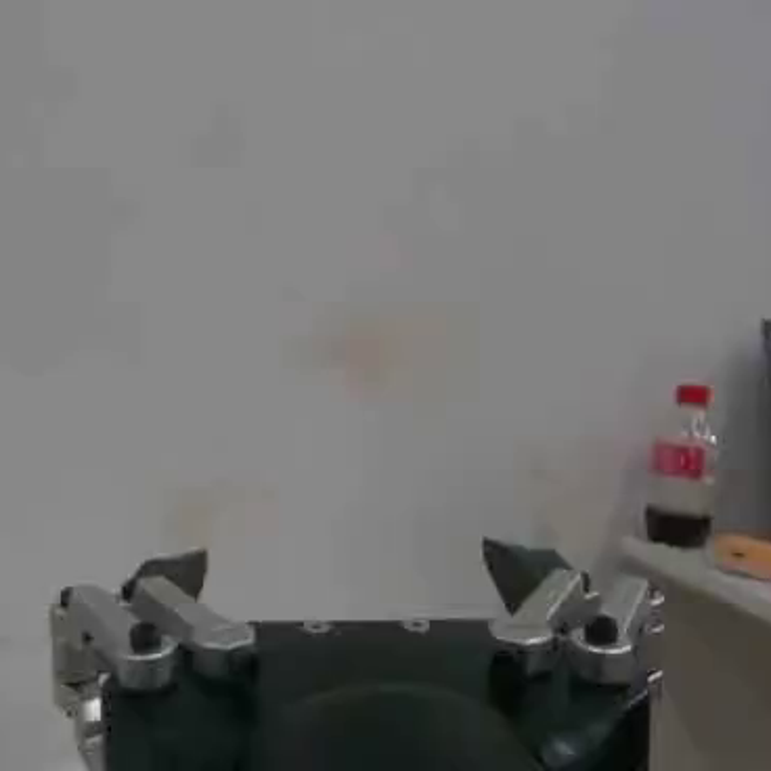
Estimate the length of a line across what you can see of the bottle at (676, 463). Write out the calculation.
True size: about 6.2 cm
Endpoints: (653, 461), (715, 468)
Size in pixels = sqrt((715 - 653)^2 + (468 - 461)^2) = 62 px
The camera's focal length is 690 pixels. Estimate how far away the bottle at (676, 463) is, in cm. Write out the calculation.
Distance = focal length * true size / size in pixels = 690 * 6.2 / 62 = 69.0 cm
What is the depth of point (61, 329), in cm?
66.2
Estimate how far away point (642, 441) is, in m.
0.80
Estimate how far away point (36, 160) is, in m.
0.63
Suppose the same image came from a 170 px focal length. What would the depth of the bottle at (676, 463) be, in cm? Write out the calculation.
Distance = focal length * true size / size in pixels = 170 * 6.2 / 62 = 17.0 cm
